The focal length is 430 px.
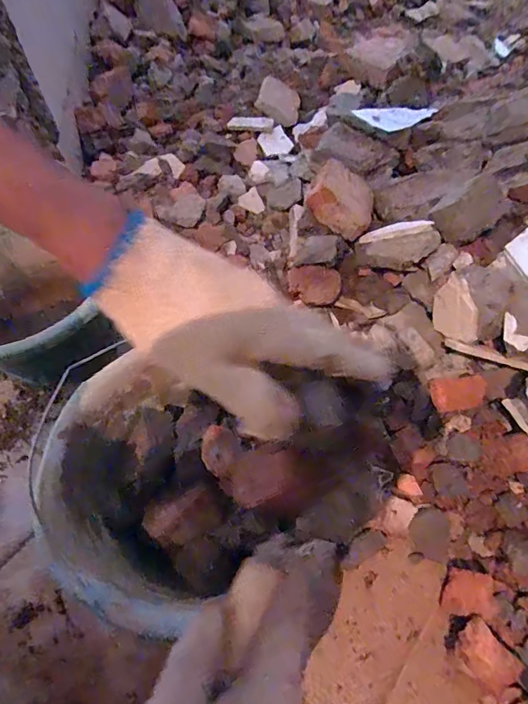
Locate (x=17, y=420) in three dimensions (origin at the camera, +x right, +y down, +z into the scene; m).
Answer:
(-0.327, 0.091, 0.576)

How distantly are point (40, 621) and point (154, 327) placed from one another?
0.414 meters

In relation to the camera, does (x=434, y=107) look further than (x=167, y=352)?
Yes

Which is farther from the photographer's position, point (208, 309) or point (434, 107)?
point (434, 107)

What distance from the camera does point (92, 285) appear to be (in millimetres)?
235

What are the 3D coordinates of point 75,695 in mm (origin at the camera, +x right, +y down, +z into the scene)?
(-191, 347, 440)

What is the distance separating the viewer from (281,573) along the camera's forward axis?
276 millimetres

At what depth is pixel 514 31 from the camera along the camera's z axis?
1.004m

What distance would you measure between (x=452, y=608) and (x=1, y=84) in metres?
0.809

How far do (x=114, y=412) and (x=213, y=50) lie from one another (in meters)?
0.866

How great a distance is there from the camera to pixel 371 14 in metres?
1.036

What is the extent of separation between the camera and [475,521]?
0.491 metres

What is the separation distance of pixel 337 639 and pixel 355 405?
26.6cm

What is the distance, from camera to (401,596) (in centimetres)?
47.3

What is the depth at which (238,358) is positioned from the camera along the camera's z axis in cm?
26.2

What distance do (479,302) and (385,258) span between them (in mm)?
126

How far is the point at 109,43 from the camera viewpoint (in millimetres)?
866

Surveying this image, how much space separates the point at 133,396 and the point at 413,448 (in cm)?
33.6

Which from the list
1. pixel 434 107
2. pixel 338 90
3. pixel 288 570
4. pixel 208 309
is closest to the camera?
pixel 208 309

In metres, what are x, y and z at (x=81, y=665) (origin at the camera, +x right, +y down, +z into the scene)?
(-0.190, 0.326, 0.452)

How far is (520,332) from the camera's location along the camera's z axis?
45.3 cm

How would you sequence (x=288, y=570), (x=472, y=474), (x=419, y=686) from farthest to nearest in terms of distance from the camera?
(x=472, y=474), (x=419, y=686), (x=288, y=570)

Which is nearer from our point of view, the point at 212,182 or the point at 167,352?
the point at 167,352
